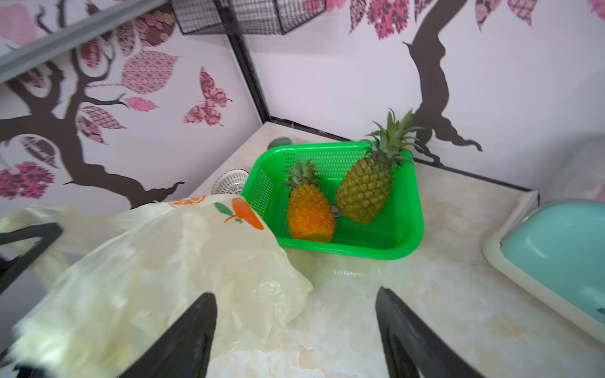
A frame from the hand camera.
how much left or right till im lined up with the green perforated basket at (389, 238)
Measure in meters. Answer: It's 0.199 m to the right.
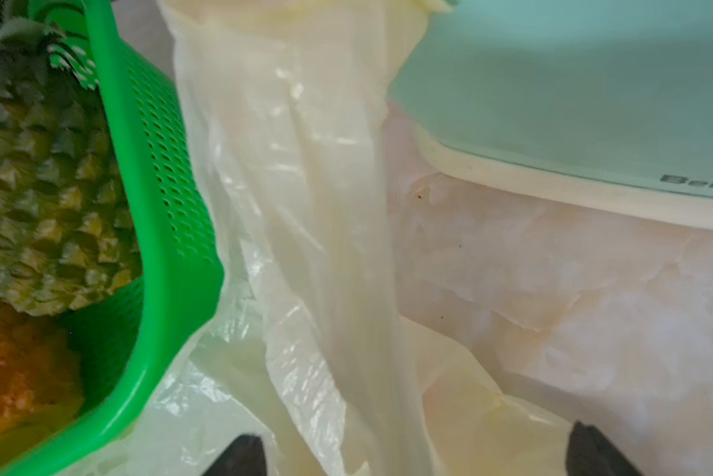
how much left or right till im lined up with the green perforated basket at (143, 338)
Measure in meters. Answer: It's 0.120 m to the left.
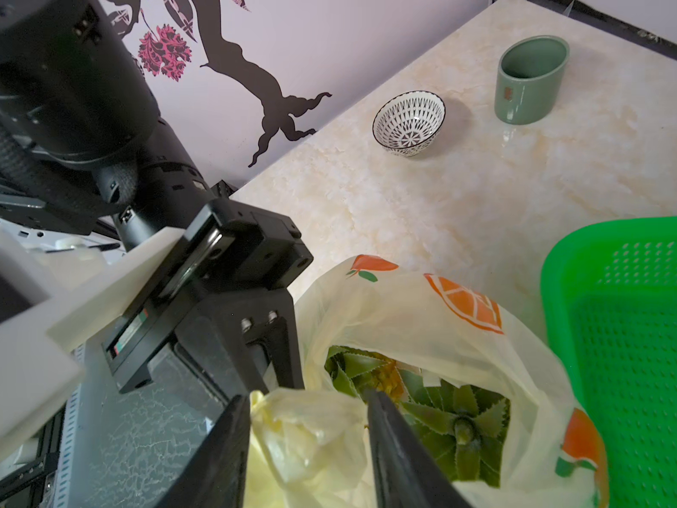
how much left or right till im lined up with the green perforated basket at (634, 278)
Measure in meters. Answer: It's 0.343 m to the right.
